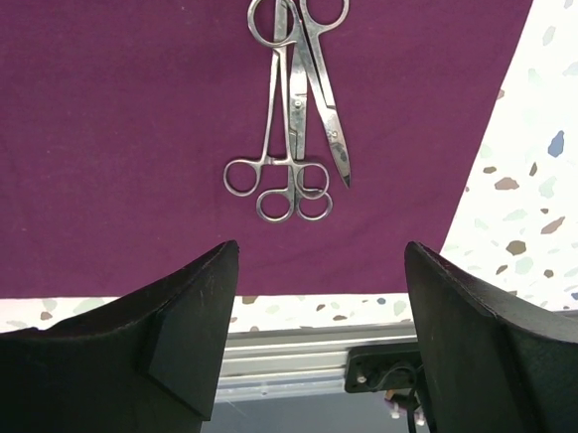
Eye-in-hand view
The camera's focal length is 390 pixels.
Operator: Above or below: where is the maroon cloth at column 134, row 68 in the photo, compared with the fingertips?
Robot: above
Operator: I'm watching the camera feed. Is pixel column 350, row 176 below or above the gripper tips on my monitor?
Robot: above
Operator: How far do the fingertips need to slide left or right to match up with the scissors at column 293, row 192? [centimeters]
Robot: left by 2.1 centimeters
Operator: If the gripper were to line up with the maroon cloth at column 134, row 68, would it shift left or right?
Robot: left
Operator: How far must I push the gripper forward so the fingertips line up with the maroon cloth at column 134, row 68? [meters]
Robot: 0.113 meters
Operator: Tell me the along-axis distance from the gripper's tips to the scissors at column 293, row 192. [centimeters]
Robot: 10.0 centimeters
